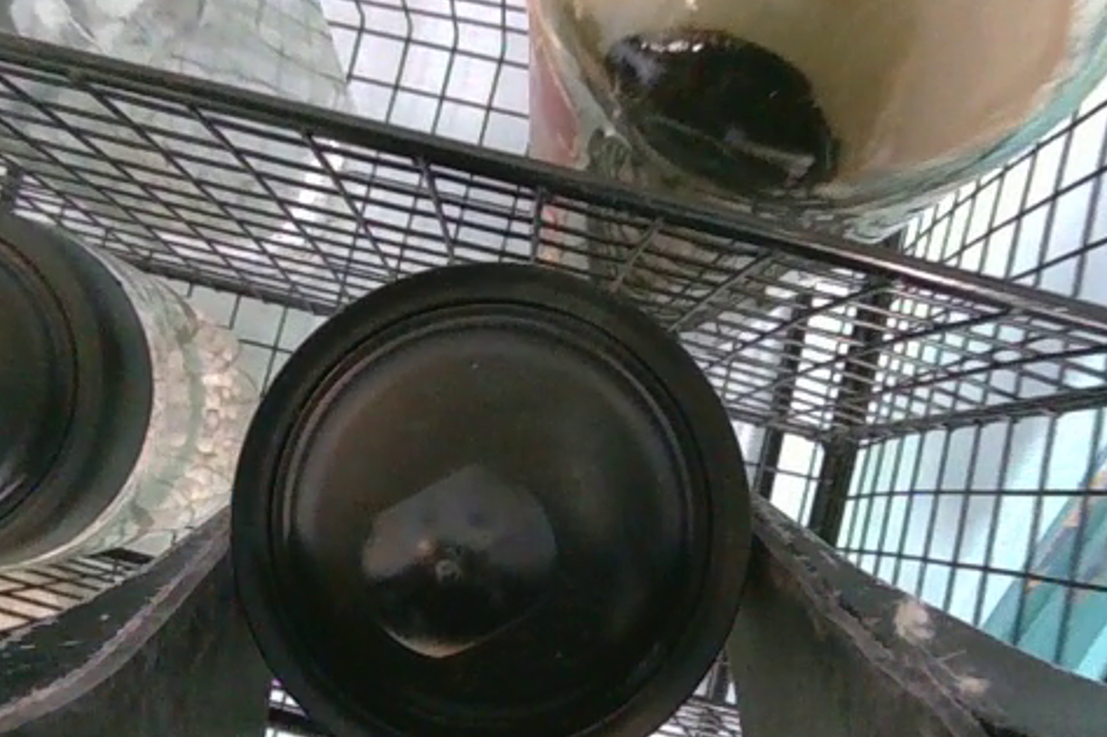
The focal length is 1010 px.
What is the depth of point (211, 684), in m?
0.11
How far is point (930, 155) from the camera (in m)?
0.11
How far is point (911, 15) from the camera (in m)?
0.10
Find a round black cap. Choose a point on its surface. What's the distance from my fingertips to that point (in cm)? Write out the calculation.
Where the fingertips would meet: at (503, 518), depth ≈ 14.9 cm
Round black cap: at (487, 508), depth ≈ 11.3 cm
Ahead = object depth − fingertip depth = 11.3 − 14.9 = -3.6 cm
Right of the fingertips ≈ -0.2 cm
Down from the fingertips ≈ -0.5 cm
Distance = √(ahead² + right² + down²) = √((-3.6)² + (-0.2)² + (-0.5)²) = 3.6 cm
